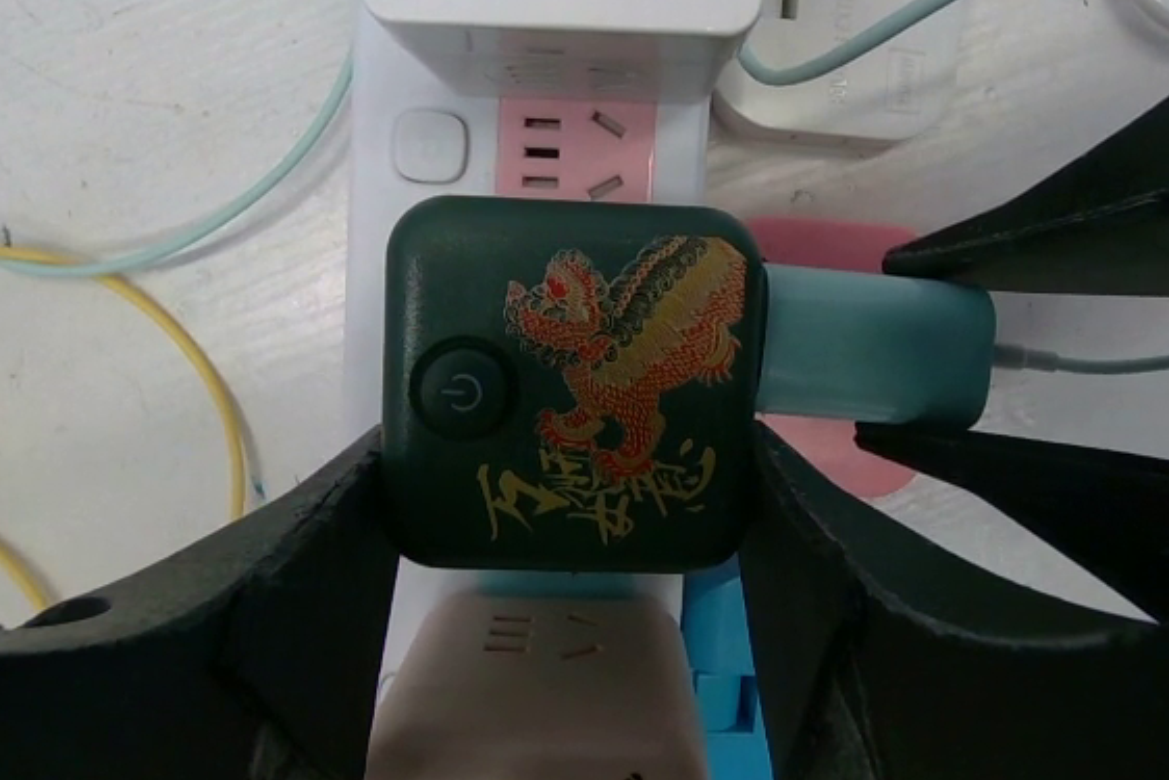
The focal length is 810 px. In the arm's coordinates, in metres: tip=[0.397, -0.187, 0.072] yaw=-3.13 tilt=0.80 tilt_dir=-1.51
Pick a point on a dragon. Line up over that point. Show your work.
Dragon: pixel (629, 340)
Going straight down, the gripper lands at: (576, 433)
Gap right in the picture: about 0.010 m
Gap up in the picture: about 0.021 m
Picture right, in the arm's axes = (cos(yaw), sin(yaw)) = (cos(-3.13), sin(-3.13)) = (-1.000, -0.012)
Picture up, in the arm's axes = (-sin(yaw), cos(yaw)) = (0.012, -1.000)
Move = gap right * picture right + gap up * picture up = 0.010 * (-1.000, -0.012) + 0.021 * (0.012, -1.000) = (-0.010, -0.021) m
New position = tip + move = (0.397, -0.187) + (-0.010, -0.021) = (0.387, -0.208) m
Length of the move = sqrt((-0.010)^2 + (-0.021)^2) = 0.023 m
Already lined up (within 0.02 m)? 0.023 >= 0.02, so no
